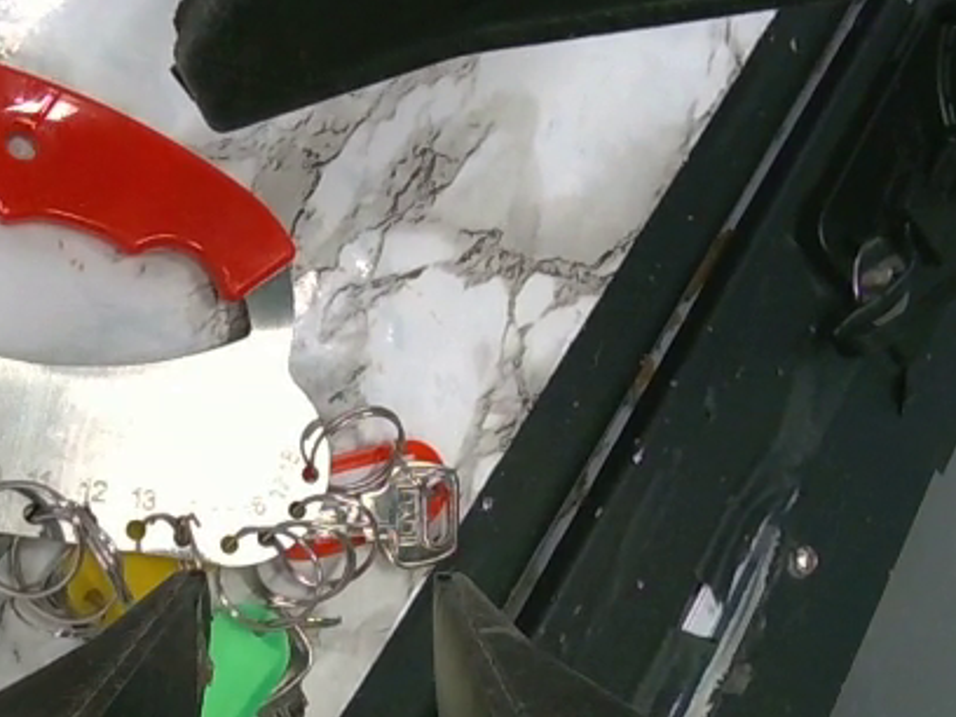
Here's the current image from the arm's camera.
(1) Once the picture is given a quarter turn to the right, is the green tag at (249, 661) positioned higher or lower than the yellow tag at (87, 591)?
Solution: lower
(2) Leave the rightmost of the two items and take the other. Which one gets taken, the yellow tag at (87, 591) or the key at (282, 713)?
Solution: the yellow tag
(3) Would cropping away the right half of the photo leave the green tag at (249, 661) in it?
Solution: yes
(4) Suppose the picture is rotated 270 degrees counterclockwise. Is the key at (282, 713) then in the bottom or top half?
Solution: top
